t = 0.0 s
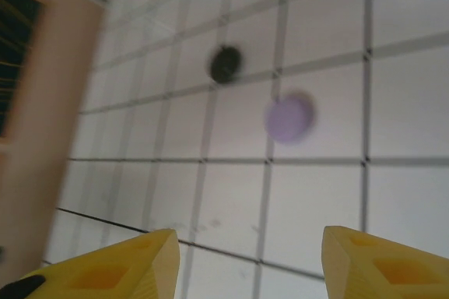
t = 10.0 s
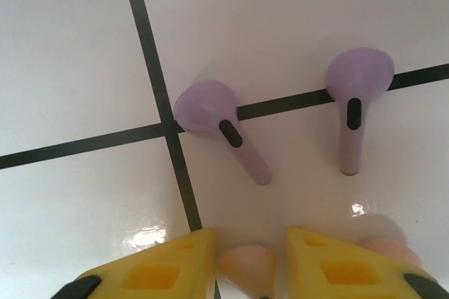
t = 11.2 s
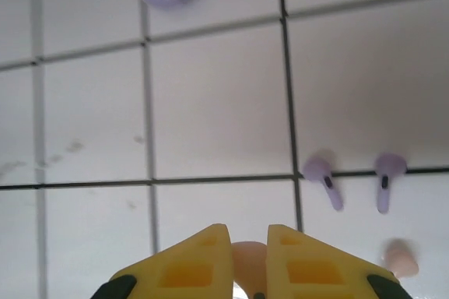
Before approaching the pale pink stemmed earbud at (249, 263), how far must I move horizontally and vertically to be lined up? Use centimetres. Left by 0.0cm and down by 0.5cm.
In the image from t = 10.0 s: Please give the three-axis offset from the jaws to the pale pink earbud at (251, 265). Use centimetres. Right by 0.0cm, down by 0.4cm and back by 0.5cm.
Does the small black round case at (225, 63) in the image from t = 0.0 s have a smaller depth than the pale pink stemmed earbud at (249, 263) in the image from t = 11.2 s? No.
